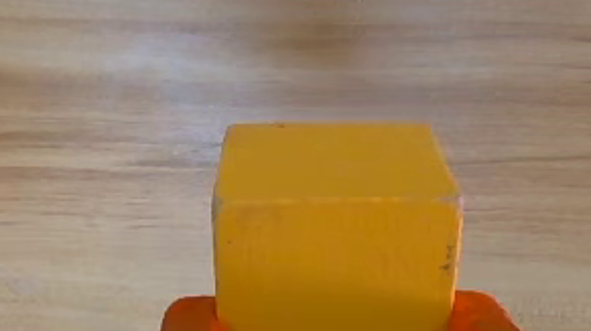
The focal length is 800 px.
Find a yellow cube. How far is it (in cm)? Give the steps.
Location: (338, 220)
Opposite edges: (216, 267), (455, 267)
Span in the image = 455 - 216 = 239 px
Physical span ~ 3.8 cm
Depth = focal length * physical span / span in the image = 800 * 3.8 / 239 = 12.7 cm
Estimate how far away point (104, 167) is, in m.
0.250
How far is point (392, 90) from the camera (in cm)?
24.0
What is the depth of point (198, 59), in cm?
23.5
